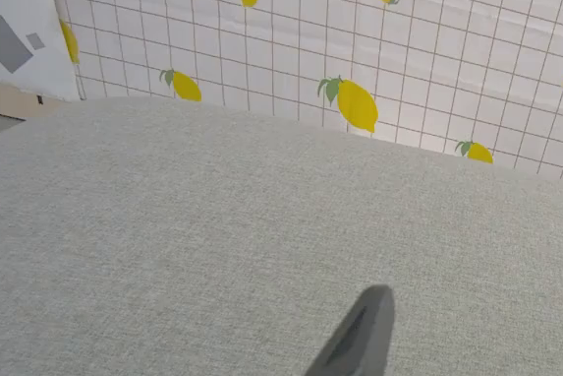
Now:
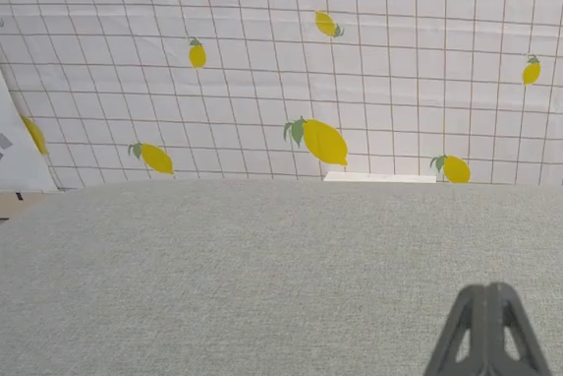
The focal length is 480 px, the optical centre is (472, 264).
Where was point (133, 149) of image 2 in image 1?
[165, 75]
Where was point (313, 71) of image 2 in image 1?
[361, 33]
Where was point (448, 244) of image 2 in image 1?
[489, 215]
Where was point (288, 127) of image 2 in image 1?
[324, 83]
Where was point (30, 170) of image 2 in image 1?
[57, 76]
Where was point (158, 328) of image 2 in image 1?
[205, 236]
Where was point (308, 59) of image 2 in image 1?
[357, 20]
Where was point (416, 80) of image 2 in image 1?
[459, 62]
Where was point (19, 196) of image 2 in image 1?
[39, 99]
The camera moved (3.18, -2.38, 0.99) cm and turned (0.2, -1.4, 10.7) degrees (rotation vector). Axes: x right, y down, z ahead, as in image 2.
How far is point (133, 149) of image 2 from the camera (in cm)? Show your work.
Match in image 1: (165, 75)
Lens distortion: too large to triangulate
Estimated depth ≈ 93.5 cm
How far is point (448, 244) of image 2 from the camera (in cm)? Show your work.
Match in image 1: (489, 215)
Lens distortion: small
With the camera's turn undone = (489, 215) rotated by (-0.2, 1.4, -10.7) degrees = (491, 213)
Parallax in x = 491 - 448 = 43 px
Pixels from centre = 491 - 472 = 19 px
Depth = (focal length · move right - pixels from centre · move ahead) / parallax = (480 · 3.18 - 19 · 0.99) / 43 = (1526.4 - 18.81) / 43 = 1507.59 / 43 = 35.1 cm
